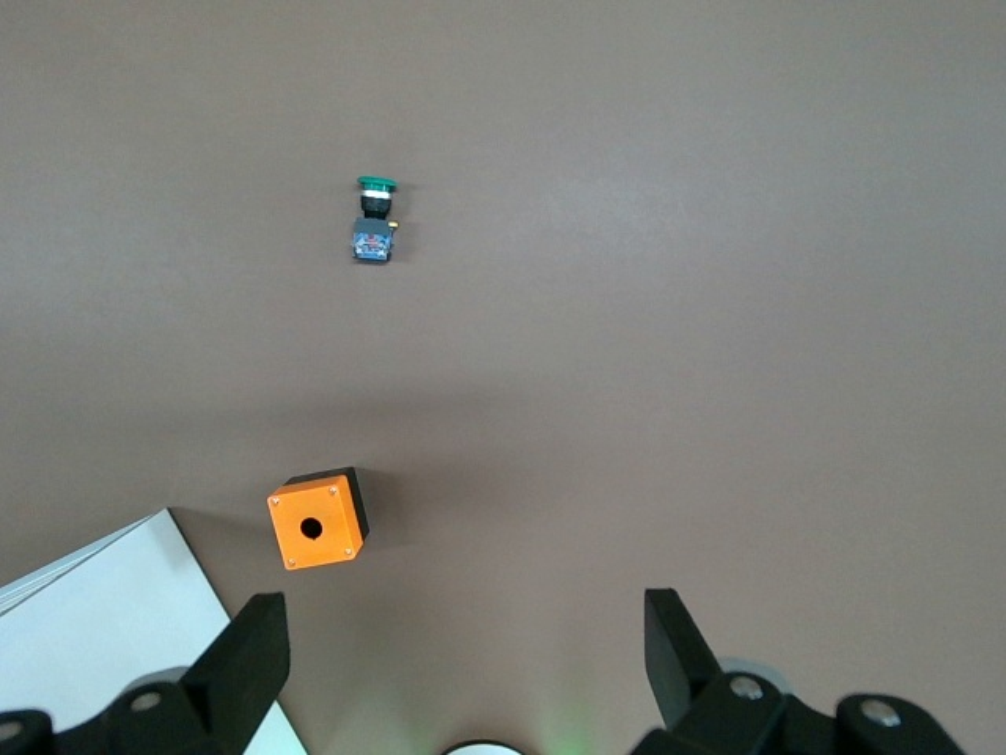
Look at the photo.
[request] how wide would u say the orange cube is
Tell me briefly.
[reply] Approximately 8.6 centimetres.
